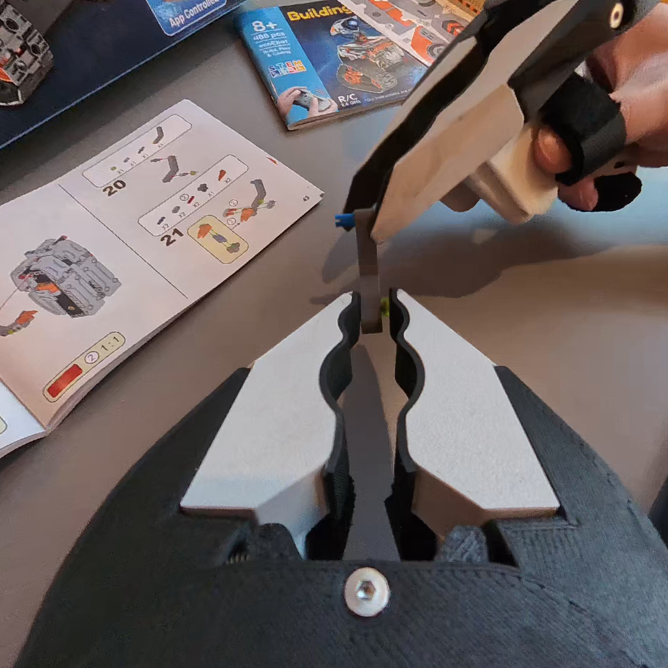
depth of the point at (269, 252)	22.1 centimeters
depth reading for the sticker sheet at (415, 0)	30.3 centimeters
distance camera to the blue pin at (343, 219)	16.8 centimeters
